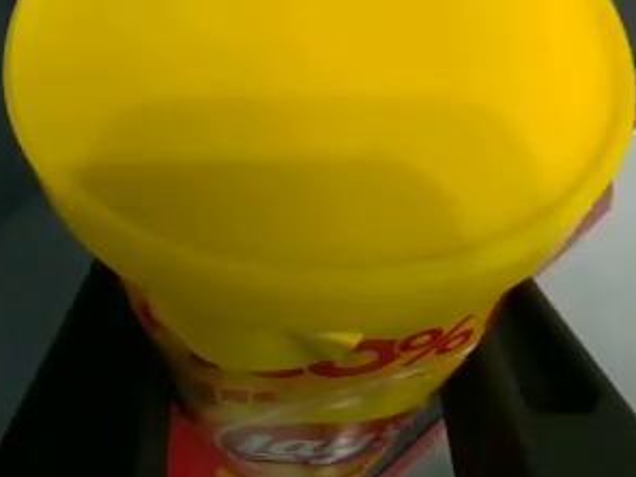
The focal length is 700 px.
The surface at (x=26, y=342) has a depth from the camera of 297 millimetres.
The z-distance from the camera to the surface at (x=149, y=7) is 66 millimetres.
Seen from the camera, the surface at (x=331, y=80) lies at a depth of 65 millimetres.
